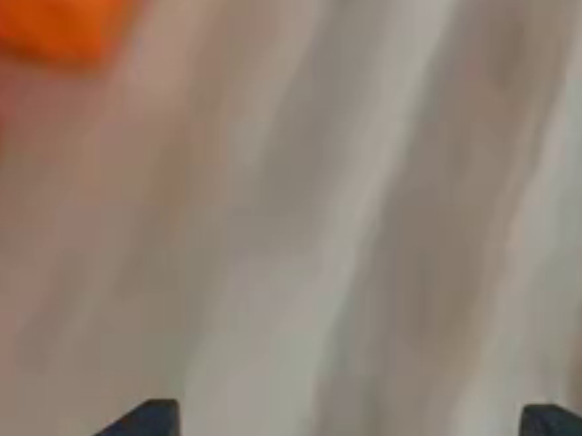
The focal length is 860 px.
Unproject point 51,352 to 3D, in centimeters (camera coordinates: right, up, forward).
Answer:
(-7.3, -4.1, 25.8)

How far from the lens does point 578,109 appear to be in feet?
0.99

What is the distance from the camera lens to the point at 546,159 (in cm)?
29.3

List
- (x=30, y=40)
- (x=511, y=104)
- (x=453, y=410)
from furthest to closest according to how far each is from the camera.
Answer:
(x=511, y=104), (x=30, y=40), (x=453, y=410)

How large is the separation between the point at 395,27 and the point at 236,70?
0.06 metres

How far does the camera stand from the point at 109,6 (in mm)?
281

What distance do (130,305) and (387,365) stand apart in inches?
3.22

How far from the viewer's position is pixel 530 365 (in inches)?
10.20

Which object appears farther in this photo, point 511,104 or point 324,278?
point 511,104

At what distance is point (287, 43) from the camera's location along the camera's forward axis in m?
0.31

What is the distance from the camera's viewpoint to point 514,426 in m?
0.25

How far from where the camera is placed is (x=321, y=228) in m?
0.28

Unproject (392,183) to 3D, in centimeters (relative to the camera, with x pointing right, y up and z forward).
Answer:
(3.4, 1.1, 28.8)

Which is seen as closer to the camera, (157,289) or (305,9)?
(157,289)

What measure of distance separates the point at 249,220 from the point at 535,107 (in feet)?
0.35

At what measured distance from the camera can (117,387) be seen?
9.99 inches

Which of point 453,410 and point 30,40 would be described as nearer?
point 453,410

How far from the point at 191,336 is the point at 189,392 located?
0.058ft

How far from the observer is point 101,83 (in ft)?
1.00

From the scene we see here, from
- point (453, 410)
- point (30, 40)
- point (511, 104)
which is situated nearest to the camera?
point (453, 410)

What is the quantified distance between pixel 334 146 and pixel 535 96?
7.3cm

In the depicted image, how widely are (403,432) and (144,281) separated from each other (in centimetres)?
9.3

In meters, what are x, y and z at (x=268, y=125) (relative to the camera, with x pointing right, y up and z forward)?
(-0.008, 0.031, 0.298)
